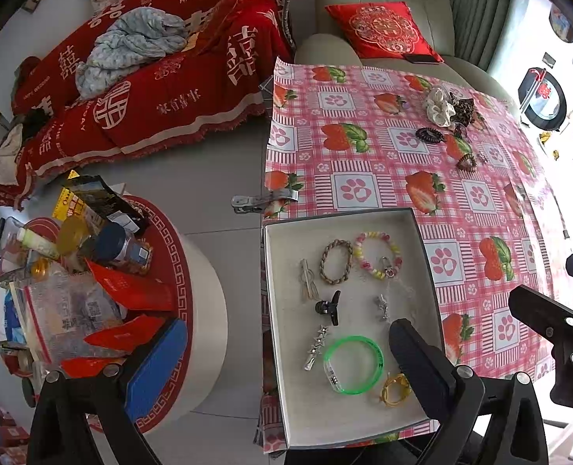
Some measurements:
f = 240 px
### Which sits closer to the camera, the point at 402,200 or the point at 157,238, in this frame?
The nearer one is the point at 402,200.

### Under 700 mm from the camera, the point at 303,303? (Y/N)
Y

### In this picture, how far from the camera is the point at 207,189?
Roughly 1048 mm from the viewpoint.

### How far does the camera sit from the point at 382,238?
320 mm.

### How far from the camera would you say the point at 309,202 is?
Its depth is about 364 mm.

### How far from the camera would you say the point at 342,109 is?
Close to 448 mm.

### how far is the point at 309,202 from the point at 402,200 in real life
Around 150 mm, point to point.

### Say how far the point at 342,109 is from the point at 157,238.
Best guess: 554 mm.

